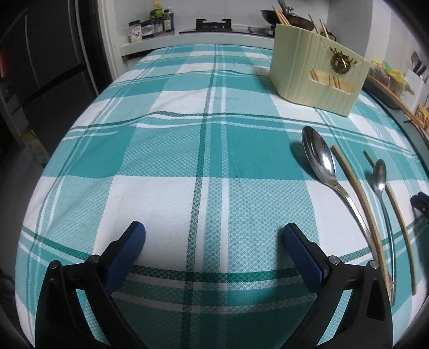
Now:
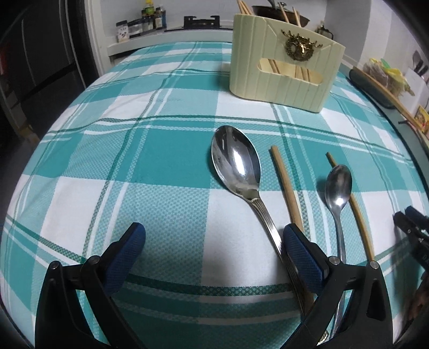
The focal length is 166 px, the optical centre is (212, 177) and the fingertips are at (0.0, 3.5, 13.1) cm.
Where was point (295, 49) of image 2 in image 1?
[338, 64]
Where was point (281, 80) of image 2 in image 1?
[324, 89]
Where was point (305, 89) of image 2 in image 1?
[341, 97]
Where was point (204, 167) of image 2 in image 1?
[294, 162]
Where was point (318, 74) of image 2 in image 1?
[351, 85]
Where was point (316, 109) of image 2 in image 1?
[347, 113]
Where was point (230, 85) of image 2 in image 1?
[280, 90]
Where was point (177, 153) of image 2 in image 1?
[266, 150]
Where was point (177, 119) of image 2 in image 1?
[249, 117]
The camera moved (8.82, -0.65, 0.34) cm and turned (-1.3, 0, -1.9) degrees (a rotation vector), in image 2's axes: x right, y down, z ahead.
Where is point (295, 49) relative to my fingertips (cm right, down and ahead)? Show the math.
Match in image 1: (338, 64)
Lens distortion: too large to triangulate
Estimated depth ≈ 13.8 cm
Right of the camera ≈ 10.1 cm
Down from the camera ≈ -15.7 cm
From the fingertips = (right, down, depth) − fingertips = (10.1, -15.7, 13.8) − (0.0, 3.5, 13.1) = (10.1, -19.2, 0.7) cm
If I closed now, would that point be between the fingertips? no
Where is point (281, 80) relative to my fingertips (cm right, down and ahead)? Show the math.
Match in image 1: (324, 89)
Lens distortion: too large to triangulate
Estimated depth ≈ 18.2 cm
Right of the camera ≈ 9.2 cm
Down from the camera ≈ -13.1 cm
From the fingertips = (right, down, depth) − fingertips = (9.2, -13.1, 18.2) − (0.0, 3.5, 13.1) = (9.2, -16.6, 5.1) cm
If I closed now, would that point be between the fingertips? no
